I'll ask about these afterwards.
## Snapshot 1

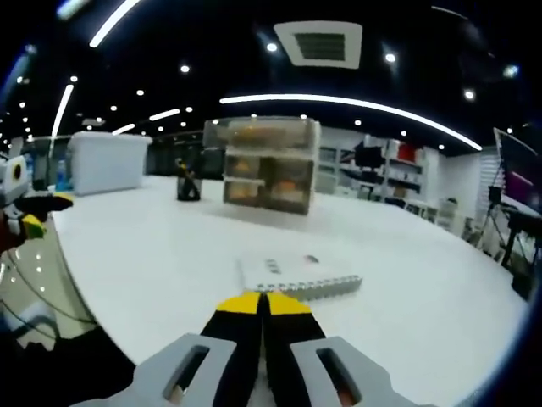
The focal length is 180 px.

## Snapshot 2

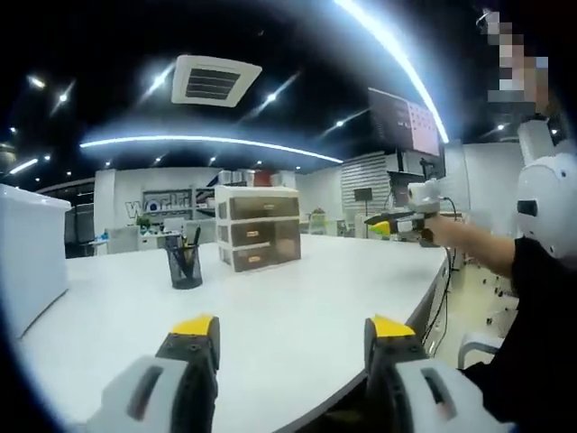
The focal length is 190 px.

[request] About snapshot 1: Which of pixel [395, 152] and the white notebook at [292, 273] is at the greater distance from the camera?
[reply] Pixel [395, 152].
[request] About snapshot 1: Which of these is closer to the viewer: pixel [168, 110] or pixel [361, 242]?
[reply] Pixel [361, 242].
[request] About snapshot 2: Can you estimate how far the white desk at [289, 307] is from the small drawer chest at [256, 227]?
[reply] 0.27 metres.
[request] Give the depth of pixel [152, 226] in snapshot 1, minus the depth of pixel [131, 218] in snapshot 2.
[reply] -3.46 metres.
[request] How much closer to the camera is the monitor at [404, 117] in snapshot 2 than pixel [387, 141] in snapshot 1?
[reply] 3.23 metres.
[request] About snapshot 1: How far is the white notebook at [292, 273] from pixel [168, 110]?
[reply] 5.91 metres.
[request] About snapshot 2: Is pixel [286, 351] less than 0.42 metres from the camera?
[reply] Yes.
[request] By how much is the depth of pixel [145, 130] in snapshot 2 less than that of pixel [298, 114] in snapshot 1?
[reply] 2.13 metres.
